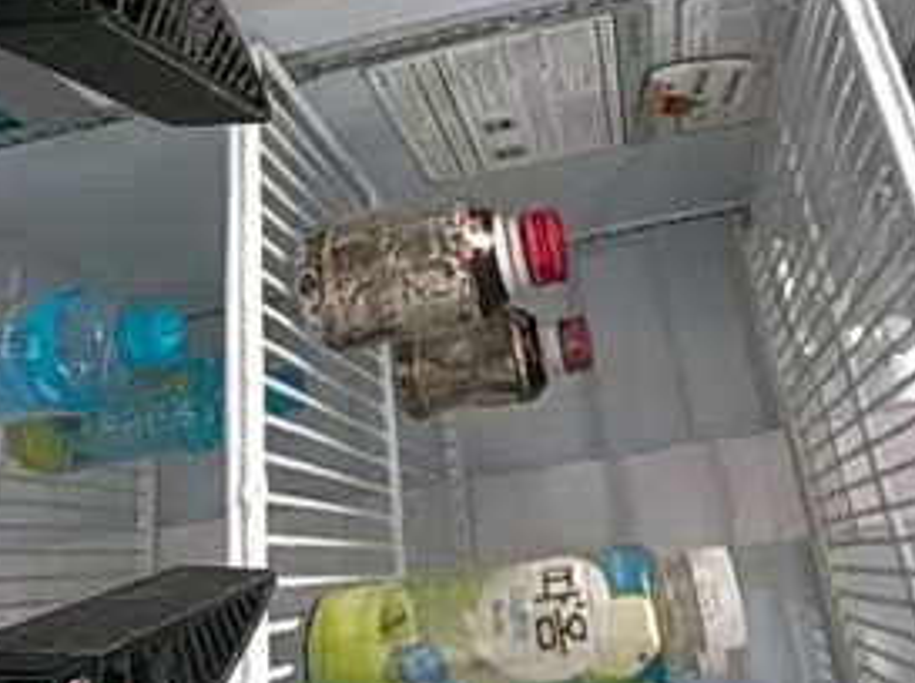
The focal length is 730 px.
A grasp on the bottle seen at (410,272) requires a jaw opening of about 5.9 centimeters.
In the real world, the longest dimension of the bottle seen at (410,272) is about 12.8 centimeters.
